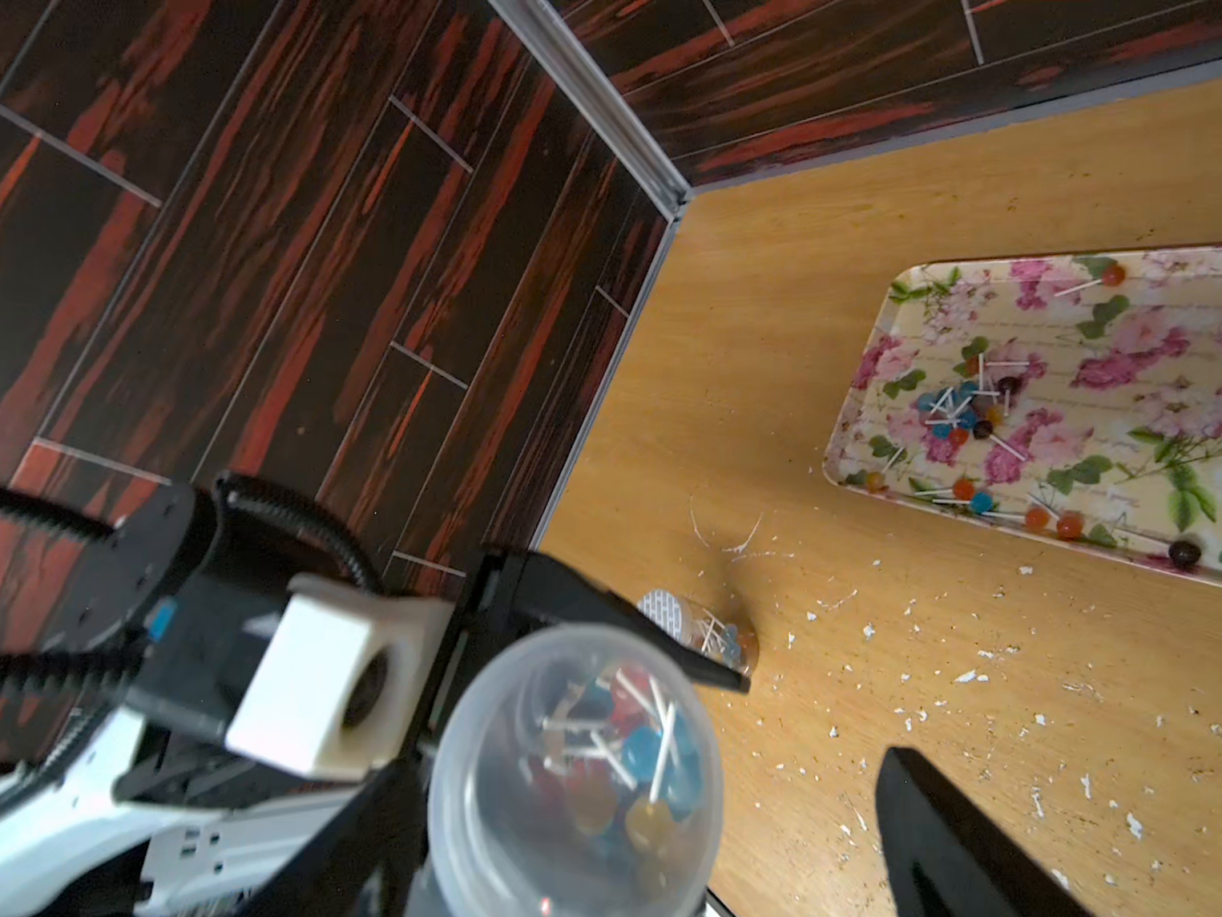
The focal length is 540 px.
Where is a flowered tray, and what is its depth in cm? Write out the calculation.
Position in the image: (1194, 372)
Edges: (1070, 545), (1143, 251)
Size in the image = sqrt((1143 - 1070)**2 + (545 - 251)**2) = 303 px
Real size ~ 21.2 cm
Depth = focal length * real size / size in the image = 540 * 21.2 / 303 = 37.8 cm
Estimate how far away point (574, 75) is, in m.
0.72
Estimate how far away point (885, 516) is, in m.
0.46
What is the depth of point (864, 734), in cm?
41.0
